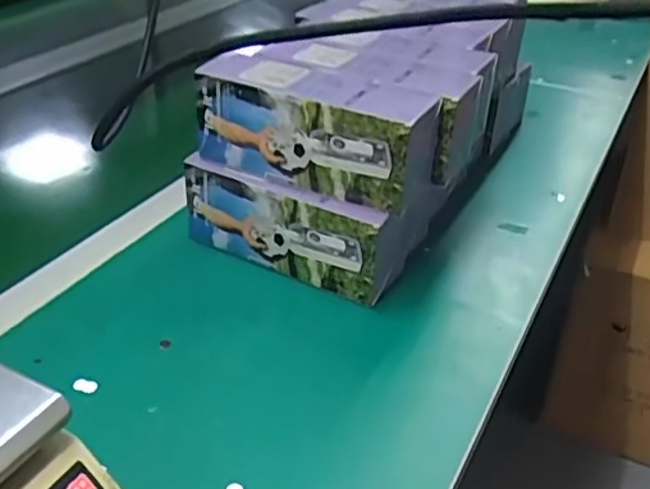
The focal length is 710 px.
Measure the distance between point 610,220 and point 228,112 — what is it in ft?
2.498

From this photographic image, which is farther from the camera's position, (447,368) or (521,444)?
(521,444)

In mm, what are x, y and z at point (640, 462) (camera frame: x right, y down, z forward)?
(570, 395, 1303)

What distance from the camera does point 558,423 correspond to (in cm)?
125.8

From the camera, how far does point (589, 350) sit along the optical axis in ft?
4.080

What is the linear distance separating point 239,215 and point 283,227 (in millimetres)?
46

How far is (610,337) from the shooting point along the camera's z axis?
123.8cm

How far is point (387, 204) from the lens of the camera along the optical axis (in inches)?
21.53

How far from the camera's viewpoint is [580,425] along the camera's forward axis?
1264mm

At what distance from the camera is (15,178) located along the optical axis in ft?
6.199

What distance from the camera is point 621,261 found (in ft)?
4.002

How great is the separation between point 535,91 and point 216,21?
149.8 centimetres

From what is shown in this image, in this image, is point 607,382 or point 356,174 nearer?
point 356,174

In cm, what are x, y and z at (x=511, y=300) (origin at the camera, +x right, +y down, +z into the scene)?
(15.6, 4.7, 60.0)

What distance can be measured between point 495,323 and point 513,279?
0.234 feet

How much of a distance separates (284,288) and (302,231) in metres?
0.057

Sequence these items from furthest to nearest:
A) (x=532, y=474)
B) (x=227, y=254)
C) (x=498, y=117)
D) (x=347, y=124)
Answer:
(x=532, y=474), (x=498, y=117), (x=227, y=254), (x=347, y=124)

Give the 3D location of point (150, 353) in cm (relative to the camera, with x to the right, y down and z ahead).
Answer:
(-13.1, 8.2, 53.6)

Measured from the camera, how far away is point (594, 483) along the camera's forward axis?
4.119ft

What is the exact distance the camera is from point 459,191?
29.05 inches

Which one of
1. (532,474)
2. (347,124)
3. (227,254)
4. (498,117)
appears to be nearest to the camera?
(347,124)

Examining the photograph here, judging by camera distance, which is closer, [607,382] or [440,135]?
[440,135]

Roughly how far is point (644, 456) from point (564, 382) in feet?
0.721
